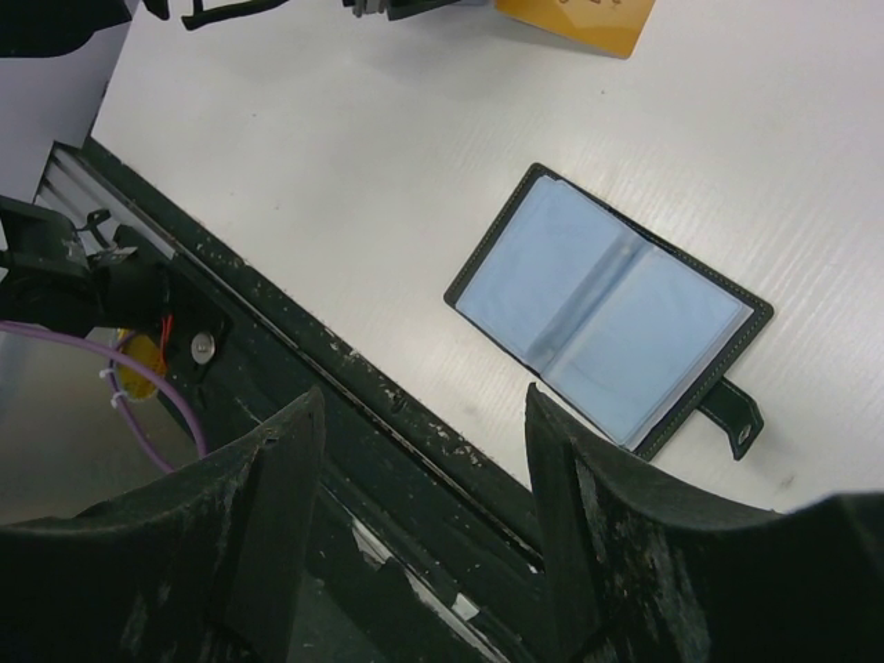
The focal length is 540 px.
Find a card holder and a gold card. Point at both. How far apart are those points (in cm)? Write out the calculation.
Card holder: pixel (618, 318), depth ~ 29.7 cm
Gold card: pixel (609, 26), depth ~ 31.5 cm
Gap in the image plane ~ 17.2 cm
Depth gap = 31.5 - 29.7 = 1.8 cm
Distance = sqrt(gap in the image plane**2 + depth gap**2) = sqrt(17.2**2 + 1.8**2) = 17.3 cm
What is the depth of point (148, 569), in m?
0.06
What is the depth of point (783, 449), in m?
0.26
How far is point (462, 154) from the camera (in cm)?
36.0
